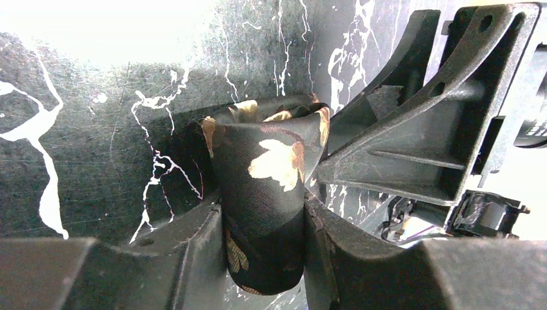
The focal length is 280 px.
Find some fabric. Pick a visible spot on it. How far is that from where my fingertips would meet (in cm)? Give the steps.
Where the fingertips would meet: pixel (263, 191), depth ~ 14.9 cm
Fabric: pixel (266, 135), depth ~ 9.6 cm
Forward = object depth - fingertip depth = 9.6 - 14.9 = -5.3 cm
Right of the fingertips ~ 0.2 cm
Down from the fingertips ~ -2.5 cm
Total distance = sqrt(forward**2 + right**2 + down**2) = sqrt((-5.3)**2 + 0.2**2 + (-2.5)**2) = 5.9 cm
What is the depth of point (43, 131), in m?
0.099
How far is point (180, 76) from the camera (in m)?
0.130
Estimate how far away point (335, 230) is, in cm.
8.5
